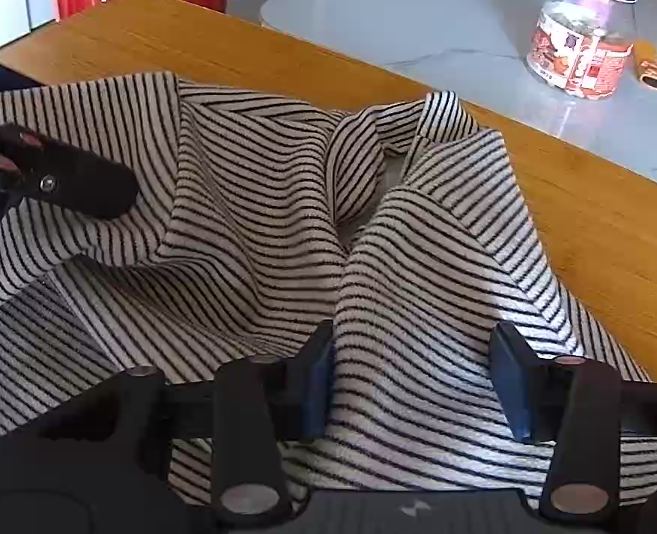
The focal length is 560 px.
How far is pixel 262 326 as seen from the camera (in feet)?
0.544

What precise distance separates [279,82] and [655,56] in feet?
2.151

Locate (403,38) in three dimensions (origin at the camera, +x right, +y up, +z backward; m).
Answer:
(0.087, 0.278, -0.639)

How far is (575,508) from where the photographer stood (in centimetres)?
5.4

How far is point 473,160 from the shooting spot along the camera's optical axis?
0.533ft

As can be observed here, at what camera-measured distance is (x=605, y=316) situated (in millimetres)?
218

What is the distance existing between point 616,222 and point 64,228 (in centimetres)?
25.0

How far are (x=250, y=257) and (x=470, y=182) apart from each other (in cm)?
7.1

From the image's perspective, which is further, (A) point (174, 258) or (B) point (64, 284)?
(A) point (174, 258)

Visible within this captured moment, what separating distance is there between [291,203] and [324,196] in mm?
11

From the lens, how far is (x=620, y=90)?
0.611 metres

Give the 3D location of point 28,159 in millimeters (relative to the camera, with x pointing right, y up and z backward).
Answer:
(-79, 25, -129)

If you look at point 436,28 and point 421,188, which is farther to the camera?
point 436,28

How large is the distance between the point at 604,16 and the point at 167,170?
1.803 feet

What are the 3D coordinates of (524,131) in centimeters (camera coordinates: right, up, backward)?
(11.4, 7.9, -30.6)

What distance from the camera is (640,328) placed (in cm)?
21.4

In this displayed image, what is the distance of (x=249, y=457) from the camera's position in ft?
0.227

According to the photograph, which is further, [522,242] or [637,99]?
[637,99]

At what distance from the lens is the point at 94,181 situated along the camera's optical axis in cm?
15.7

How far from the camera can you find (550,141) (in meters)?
0.301

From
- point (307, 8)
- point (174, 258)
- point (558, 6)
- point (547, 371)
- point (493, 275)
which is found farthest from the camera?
point (307, 8)

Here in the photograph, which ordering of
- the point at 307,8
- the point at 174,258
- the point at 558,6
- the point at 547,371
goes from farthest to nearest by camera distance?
the point at 307,8 > the point at 558,6 > the point at 174,258 > the point at 547,371
